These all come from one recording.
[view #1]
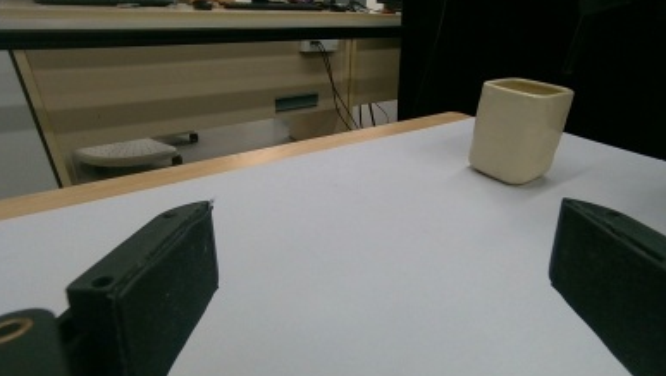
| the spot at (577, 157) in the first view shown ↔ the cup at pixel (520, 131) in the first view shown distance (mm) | 190 |
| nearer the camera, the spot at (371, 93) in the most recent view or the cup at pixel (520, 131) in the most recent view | cup at pixel (520, 131) in the most recent view |
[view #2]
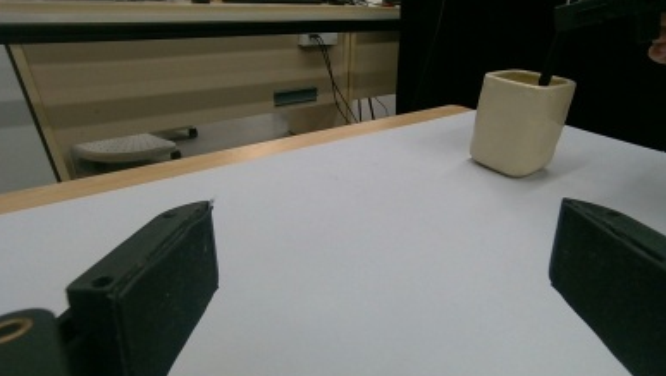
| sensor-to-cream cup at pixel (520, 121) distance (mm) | 400 |
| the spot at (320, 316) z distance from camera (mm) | 244 |
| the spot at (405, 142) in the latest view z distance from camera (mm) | 525 |
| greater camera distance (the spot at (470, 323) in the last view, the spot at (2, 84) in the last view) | spot at (2, 84) in the last view |
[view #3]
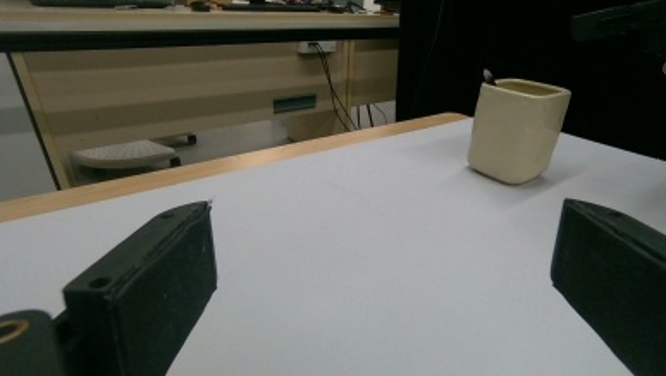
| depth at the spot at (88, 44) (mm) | 912 |
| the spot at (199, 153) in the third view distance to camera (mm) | 2069 |
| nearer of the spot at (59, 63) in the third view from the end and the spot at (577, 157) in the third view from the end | spot at (577, 157) in the third view from the end |
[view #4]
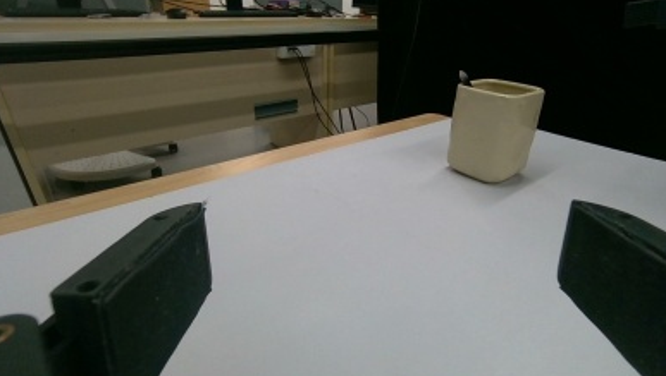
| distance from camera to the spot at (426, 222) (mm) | 368 |
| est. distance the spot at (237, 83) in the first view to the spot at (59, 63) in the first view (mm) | 556 |
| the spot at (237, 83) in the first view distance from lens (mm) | 1476 |
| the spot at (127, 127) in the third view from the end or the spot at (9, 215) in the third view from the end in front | spot at (9, 215) in the third view from the end |
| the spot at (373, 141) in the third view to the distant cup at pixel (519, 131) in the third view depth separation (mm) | 160 |
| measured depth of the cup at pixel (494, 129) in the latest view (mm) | 413 |
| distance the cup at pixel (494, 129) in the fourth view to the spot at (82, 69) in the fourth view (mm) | 1274 |
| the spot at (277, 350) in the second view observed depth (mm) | 220 |
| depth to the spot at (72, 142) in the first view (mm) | 1260 |
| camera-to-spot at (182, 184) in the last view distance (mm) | 487 |
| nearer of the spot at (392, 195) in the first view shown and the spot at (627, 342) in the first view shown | spot at (627, 342) in the first view shown |
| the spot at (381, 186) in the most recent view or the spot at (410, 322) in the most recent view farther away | spot at (381, 186) in the most recent view |
